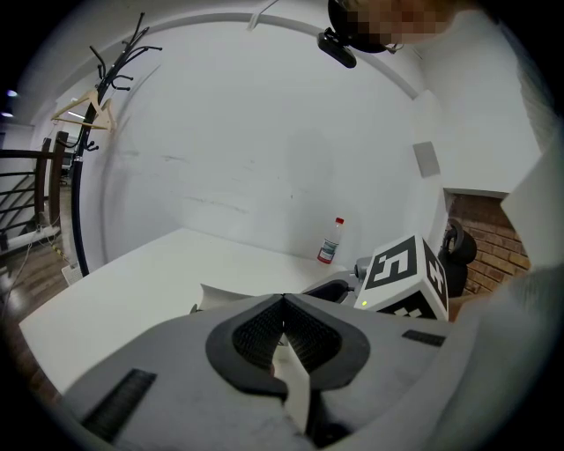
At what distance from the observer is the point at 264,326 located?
7.3 cm

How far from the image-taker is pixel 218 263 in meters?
0.37

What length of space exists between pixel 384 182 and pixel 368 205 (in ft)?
0.59

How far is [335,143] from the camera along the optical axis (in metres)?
0.56

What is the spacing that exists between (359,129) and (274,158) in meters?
0.49

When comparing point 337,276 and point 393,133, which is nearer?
point 337,276

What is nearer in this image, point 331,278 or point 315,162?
point 331,278

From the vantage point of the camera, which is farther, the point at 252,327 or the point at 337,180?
the point at 337,180

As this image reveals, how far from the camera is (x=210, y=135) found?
0.48 meters

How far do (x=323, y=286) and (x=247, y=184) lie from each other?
0.49 metres

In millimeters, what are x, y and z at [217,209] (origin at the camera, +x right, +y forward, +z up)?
(-286, 545, 67)

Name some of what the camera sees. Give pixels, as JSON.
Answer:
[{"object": "case lid", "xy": [218, 296]}]

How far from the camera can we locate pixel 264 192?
0.56 metres

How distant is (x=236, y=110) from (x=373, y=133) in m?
0.72

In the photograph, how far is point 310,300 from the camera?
92 millimetres

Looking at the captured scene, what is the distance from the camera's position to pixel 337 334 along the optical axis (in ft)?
0.16

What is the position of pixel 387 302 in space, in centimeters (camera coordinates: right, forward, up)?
(7.9, 7.6, -5.9)

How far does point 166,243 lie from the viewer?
0.36 m
